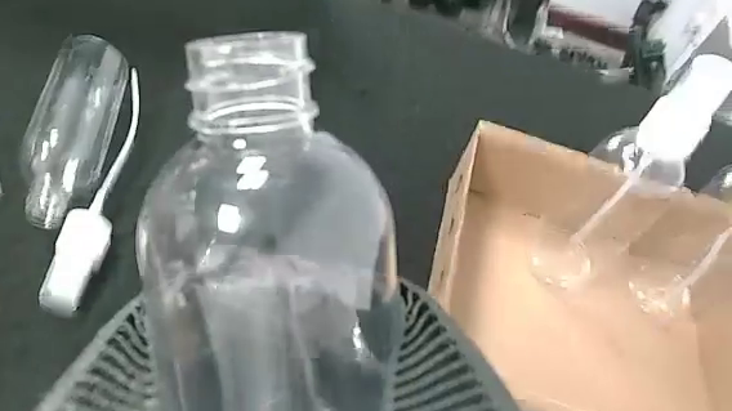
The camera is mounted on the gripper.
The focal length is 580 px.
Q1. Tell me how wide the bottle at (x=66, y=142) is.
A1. 4.9 centimeters

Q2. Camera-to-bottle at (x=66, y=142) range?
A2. 32.2 centimeters

